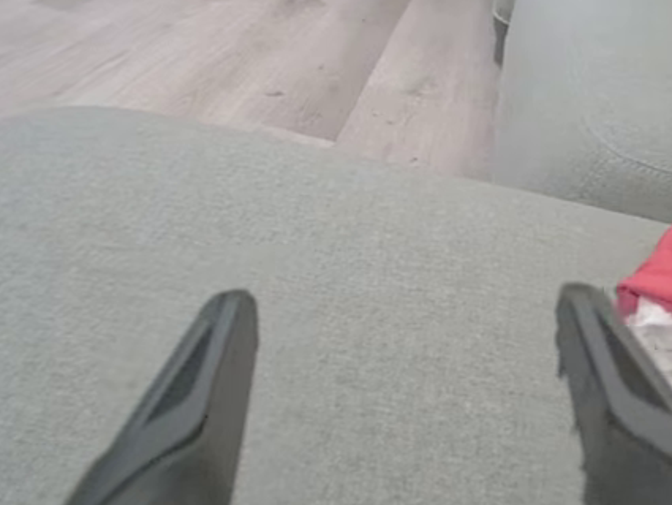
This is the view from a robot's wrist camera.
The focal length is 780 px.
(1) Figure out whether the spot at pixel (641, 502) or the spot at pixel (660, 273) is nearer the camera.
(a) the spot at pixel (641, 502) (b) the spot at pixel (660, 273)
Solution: (a)
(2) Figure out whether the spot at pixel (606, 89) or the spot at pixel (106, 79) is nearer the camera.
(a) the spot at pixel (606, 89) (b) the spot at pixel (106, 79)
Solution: (a)
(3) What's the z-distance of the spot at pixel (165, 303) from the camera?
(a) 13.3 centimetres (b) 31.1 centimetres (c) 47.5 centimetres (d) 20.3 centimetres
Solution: (b)
